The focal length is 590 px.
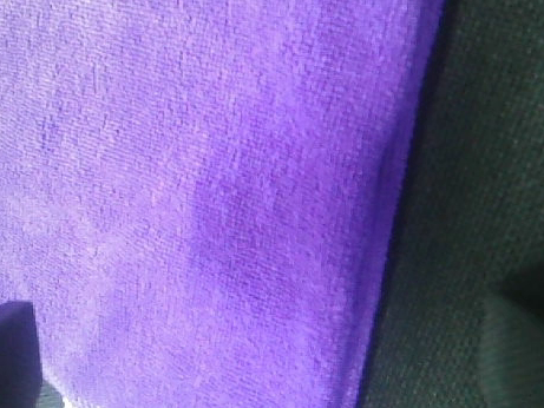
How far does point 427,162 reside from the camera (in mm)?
124

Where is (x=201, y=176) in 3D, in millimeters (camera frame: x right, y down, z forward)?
(-17, -7, 142)

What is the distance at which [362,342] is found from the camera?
13.7 centimetres

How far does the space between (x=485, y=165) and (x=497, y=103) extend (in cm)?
1.2

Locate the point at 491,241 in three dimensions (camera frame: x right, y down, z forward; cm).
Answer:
(4.4, 0.7, 12.2)

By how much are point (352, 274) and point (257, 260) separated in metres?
0.023

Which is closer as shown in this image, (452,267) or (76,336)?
(452,267)

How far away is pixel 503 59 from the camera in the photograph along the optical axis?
11.4 cm

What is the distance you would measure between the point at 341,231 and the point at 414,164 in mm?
21

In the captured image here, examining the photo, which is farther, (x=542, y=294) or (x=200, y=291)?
(x=200, y=291)

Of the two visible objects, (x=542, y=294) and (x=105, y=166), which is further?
(x=105, y=166)

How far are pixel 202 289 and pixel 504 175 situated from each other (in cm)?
7.5

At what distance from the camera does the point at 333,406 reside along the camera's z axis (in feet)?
0.463

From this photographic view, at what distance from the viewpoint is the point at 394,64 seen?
120 mm

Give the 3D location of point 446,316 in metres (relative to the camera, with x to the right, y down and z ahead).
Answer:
(0.037, 0.024, 0.129)

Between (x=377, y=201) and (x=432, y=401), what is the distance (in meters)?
0.046

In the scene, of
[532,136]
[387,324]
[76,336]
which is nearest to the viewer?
[532,136]

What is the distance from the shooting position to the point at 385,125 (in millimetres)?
123

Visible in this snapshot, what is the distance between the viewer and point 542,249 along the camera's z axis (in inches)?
4.63

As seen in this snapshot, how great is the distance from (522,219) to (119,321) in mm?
105

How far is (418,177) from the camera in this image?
12.5 cm

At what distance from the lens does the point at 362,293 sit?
0.439 ft

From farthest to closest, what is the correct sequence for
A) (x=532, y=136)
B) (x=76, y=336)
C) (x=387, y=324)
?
(x=76, y=336)
(x=387, y=324)
(x=532, y=136)
